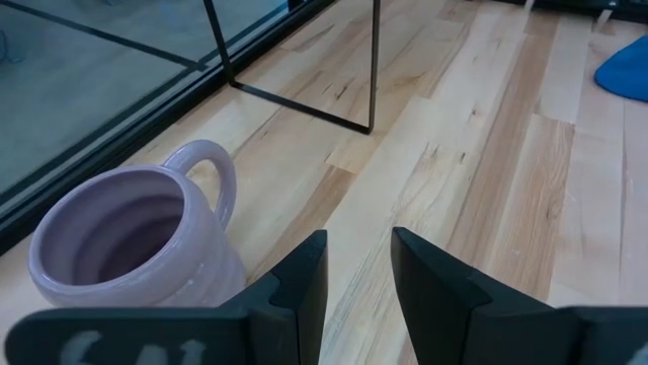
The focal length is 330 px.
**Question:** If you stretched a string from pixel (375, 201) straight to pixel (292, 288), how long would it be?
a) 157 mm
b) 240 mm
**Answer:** b)

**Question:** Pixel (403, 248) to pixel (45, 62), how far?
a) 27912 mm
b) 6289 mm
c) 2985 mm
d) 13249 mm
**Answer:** c)

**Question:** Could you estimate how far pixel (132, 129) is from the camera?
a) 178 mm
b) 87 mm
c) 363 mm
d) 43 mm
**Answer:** c)

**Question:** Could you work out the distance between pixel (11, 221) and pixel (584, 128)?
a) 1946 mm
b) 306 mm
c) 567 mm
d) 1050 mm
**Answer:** c)

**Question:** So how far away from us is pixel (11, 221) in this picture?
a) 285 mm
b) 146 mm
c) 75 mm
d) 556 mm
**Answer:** a)

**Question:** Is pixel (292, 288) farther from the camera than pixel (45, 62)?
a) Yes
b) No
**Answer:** b)

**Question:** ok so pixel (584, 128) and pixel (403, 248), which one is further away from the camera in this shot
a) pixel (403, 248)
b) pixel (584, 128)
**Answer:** b)

